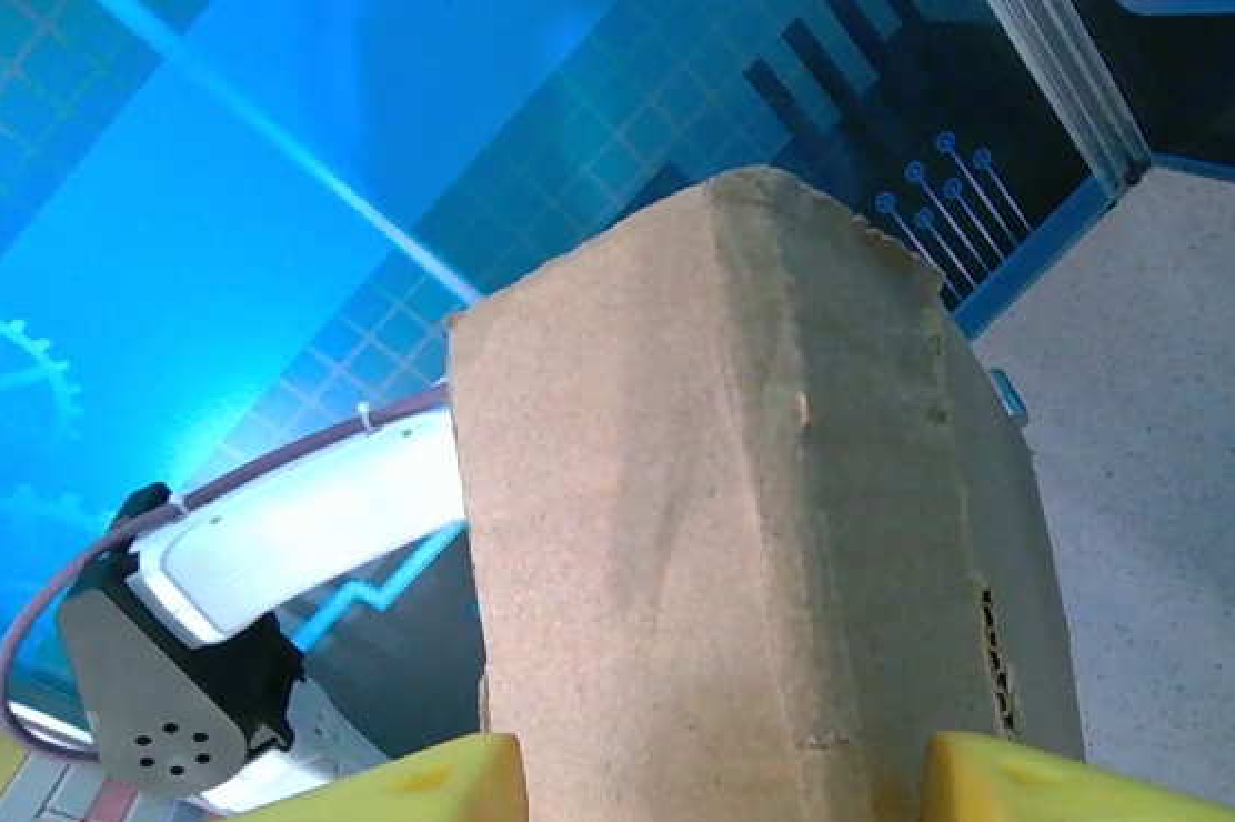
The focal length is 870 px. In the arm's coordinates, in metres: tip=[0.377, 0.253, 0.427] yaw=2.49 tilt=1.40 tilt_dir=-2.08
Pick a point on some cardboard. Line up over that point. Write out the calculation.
Cardboard: at (754, 489)
Spot straight below the gripper: (724, 777)
Gap right in the image ≈ 0.016 m
Gap up in the image ≈ 0.022 m
Image right, in the arm's axes = (cos(yaw), sin(yaw)) = (cos(2.49), sin(2.49)) = (-0.795, 0.606)
Image up, in the arm's axes = (-sin(yaw), cos(yaw)) = (-0.606, -0.795)
Move = gap right × image right + gap up × image up = 0.016 × (-0.795, 0.606) + 0.022 × (-0.606, -0.795) = (-0.026, -0.008) m
Target = tip + move = (0.377, 0.253) + (-0.026, -0.008) = (0.351, 0.245) m
Length of the move = √((-0.026)² + (-0.008)²) = 0.027 m
Already lined up (within 0.02 m)? 0.027 ≥ 0.02, so no
